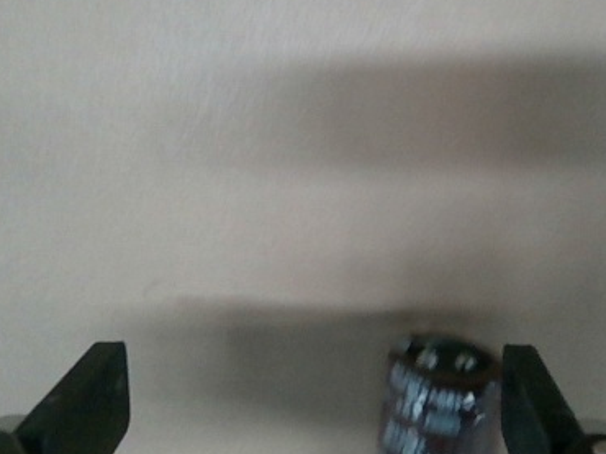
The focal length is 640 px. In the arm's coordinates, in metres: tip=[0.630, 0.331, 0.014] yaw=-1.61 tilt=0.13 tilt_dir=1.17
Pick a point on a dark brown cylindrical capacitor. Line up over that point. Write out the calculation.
Dark brown cylindrical capacitor: pixel (439, 428)
Where the gripper would land: (326, 354)
Gap right in the image ≈ 0.032 m
Gap up in the image ≈ -0.005 m
Image right, in the arm's axes = (cos(yaw), sin(yaw)) = (cos(-1.61), sin(-1.61)) = (-0.039, -0.999)
Image up, in the arm's axes = (-sin(yaw), cos(yaw)) = (0.999, -0.039)
Move = gap right * image right + gap up * image up = 0.032 * (-0.039, -0.999) + (-0.005) * (0.999, -0.039) = (-0.006, -0.032) m
Goal = tip + move = (0.630, 0.331) + (-0.006, -0.032) = (0.624, 0.299) m
Distance to move = sqrt((-0.006)^2 + (-0.032)^2) = 0.033 m
Lined up to begin with (within 0.02 m)? 0.033 >= 0.02, so no
